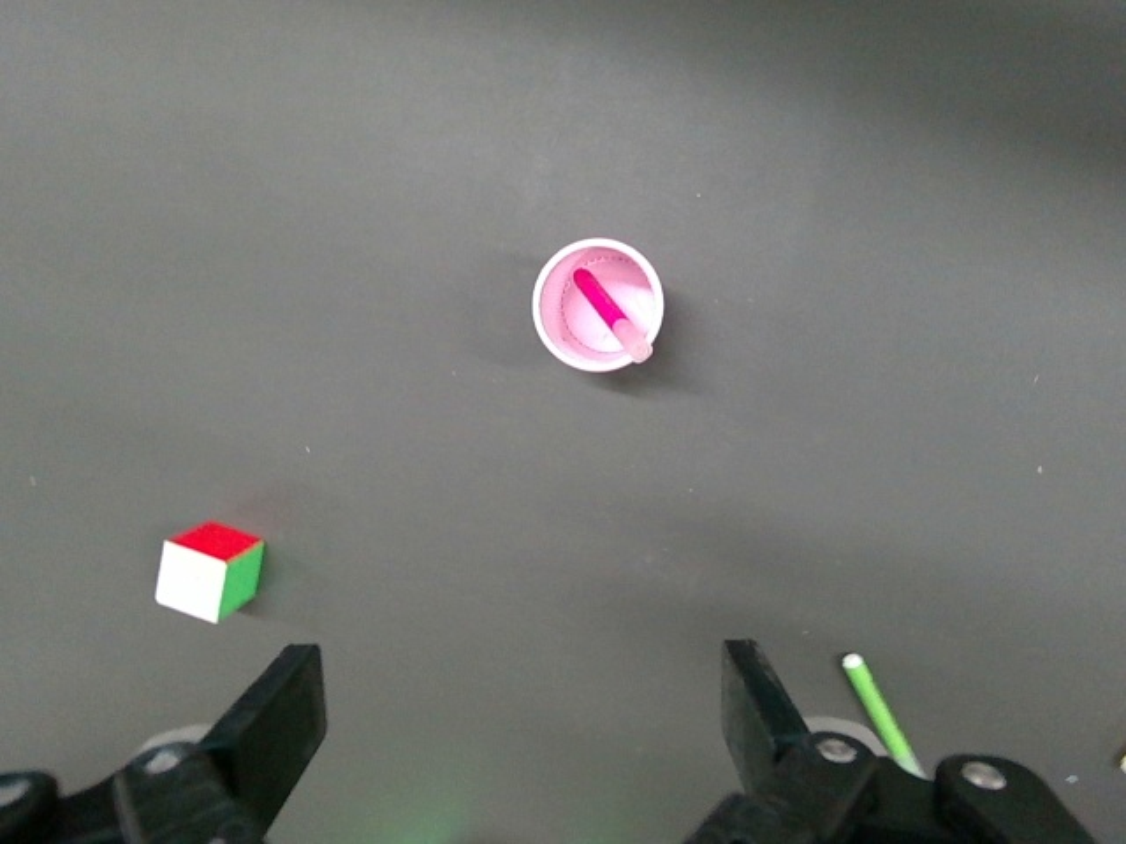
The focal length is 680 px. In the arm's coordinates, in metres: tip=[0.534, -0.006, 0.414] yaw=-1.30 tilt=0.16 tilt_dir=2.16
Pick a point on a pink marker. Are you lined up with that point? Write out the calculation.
Pink marker: pixel (630, 338)
Going straight down, the gripper lands at: (634, 433)
Offset right in the picture ≈ 0.002 m
Offset up in the picture ≈ 0.081 m
Picture right, in the arm's axes = (cos(yaw), sin(yaw)) = (cos(-1.30), sin(-1.30)) = (0.267, -0.964)
Picture up, in the arm's axes = (-sin(yaw), cos(yaw)) = (0.964, 0.267)
Move = offset right × picture right + offset up × picture up = 0.002 × (0.267, -0.964) + 0.081 × (0.964, 0.267) = (0.079, 0.020) m
Goal = tip + move = (0.534, -0.006) + (0.079, 0.020) = (0.613, 0.014) m
Distance to move = √(0.079² + 0.020²) = 0.081 m
Lined up (within 0.02 m)? 0.081 ≥ 0.02, so no
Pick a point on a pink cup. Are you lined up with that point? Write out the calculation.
Pink cup: pixel (572, 329)
Going straight down, the gripper lands at: (634, 433)
Offset right in the picture ≈ -0.047 m
Offset up in the picture ≈ 0.088 m
Picture right, in the arm's axes = (cos(yaw), sin(yaw)) = (cos(-1.30), sin(-1.30)) = (0.267, -0.964)
Picture up, in the arm's axes = (-sin(yaw), cos(yaw)) = (0.964, 0.267)
Move = offset right × picture right + offset up × picture up = -0.047 × (0.267, -0.964) + 0.088 × (0.964, 0.267) = (0.072, 0.069) m
Goal = tip + move = (0.534, -0.006) + (0.072, 0.069) = (0.606, 0.063) m
Distance to move = √(0.072² + 0.069²) = 0.100 m
Lined up (within 0.02 m)? 0.100 ≥ 0.02, so no
